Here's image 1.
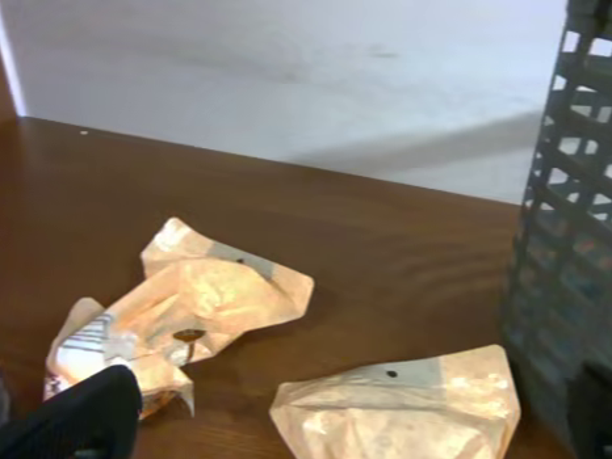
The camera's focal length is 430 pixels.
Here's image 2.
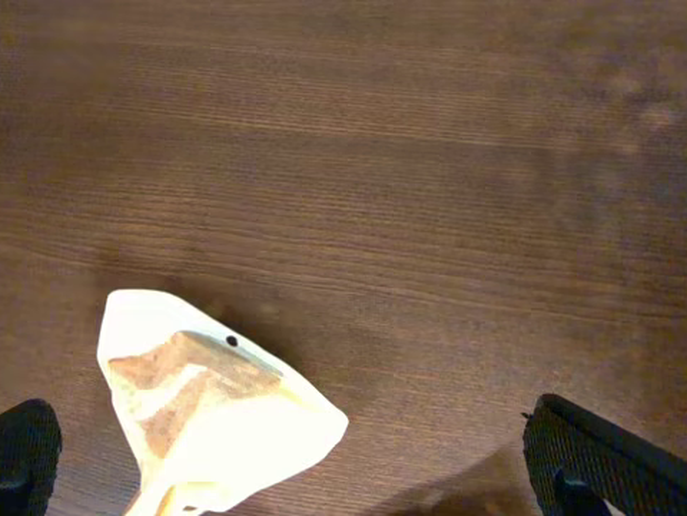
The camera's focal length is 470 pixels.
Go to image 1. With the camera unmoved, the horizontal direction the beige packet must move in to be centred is left.
